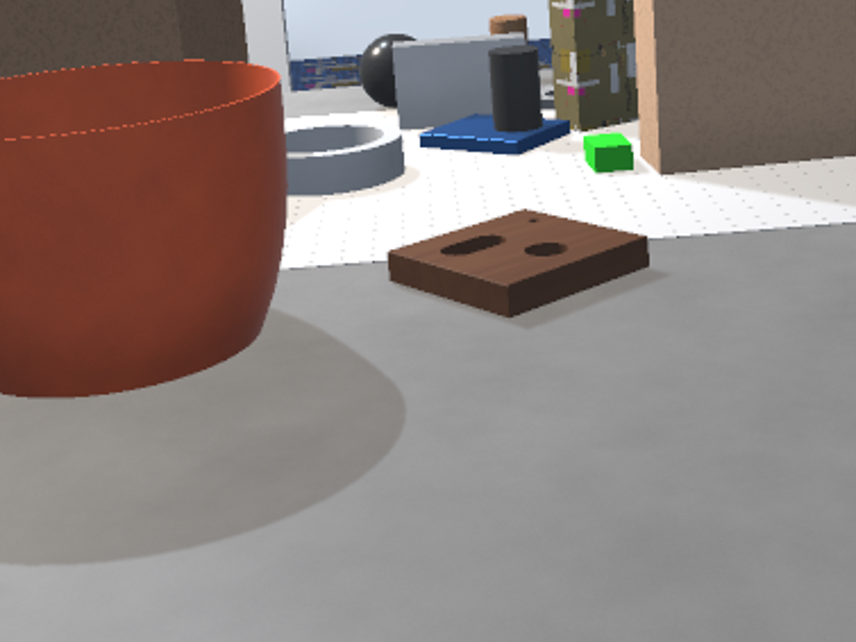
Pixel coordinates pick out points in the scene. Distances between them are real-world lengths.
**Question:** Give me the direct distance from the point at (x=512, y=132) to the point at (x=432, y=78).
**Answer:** 10 centimetres

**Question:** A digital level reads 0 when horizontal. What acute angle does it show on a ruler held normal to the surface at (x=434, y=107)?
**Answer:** 0°

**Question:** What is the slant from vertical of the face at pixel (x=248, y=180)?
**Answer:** 3°

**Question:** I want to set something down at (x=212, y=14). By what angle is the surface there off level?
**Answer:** 90°

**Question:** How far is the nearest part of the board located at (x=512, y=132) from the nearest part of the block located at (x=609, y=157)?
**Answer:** 5 centimetres

